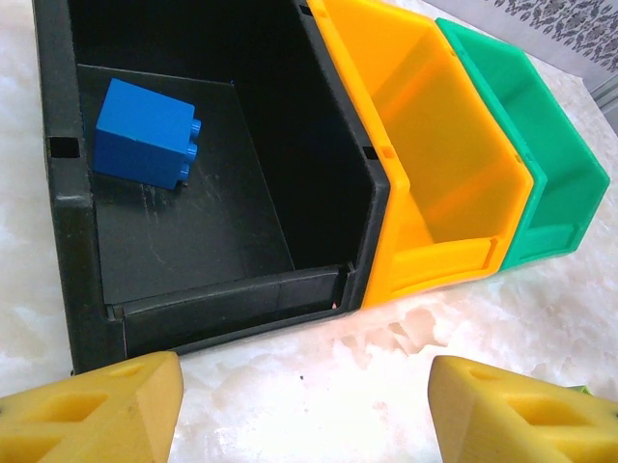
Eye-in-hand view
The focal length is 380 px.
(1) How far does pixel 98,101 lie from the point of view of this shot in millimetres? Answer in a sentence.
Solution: It's roughly 201 mm from the lens.
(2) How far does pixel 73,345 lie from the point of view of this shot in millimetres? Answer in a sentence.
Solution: It's roughly 114 mm from the lens.
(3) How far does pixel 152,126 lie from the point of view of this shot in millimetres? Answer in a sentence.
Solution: It's roughly 171 mm from the lens.
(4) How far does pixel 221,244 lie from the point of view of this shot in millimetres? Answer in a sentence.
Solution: It's roughly 196 mm from the lens.
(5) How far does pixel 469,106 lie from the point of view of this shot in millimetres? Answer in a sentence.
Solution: It's roughly 247 mm from the lens.
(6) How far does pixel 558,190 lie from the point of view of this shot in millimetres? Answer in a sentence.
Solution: It's roughly 315 mm from the lens.
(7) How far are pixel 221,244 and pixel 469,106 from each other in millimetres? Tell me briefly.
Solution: Straight line: 183 mm.
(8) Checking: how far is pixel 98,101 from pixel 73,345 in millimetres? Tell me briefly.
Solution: Roughly 142 mm.
